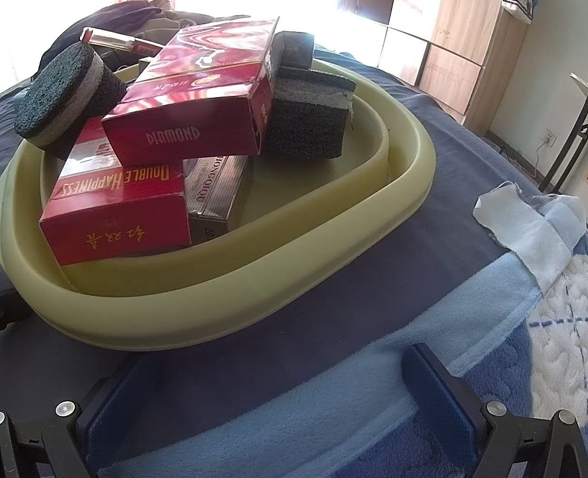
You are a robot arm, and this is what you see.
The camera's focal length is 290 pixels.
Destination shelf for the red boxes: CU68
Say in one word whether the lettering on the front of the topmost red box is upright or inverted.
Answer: Inverted
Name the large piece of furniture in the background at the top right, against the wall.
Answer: A wooden cabinet
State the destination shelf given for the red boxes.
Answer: CU68
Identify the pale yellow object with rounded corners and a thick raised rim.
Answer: A plastic basin
Distance, the surface at (132, 137) to the surface at (29, 290)? [cm] Roughly is fine. Number only.
Answer: 6
